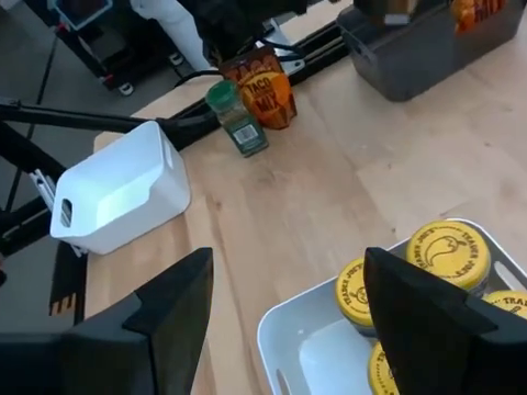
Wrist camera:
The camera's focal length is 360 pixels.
Prompt: Right or left — which way should the gripper go to line up with the green-lidded jar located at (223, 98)?
Response: Left

Prompt: Tell me: which way should the gripper move sideways to avoid the packet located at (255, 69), left or right?
Response: Right

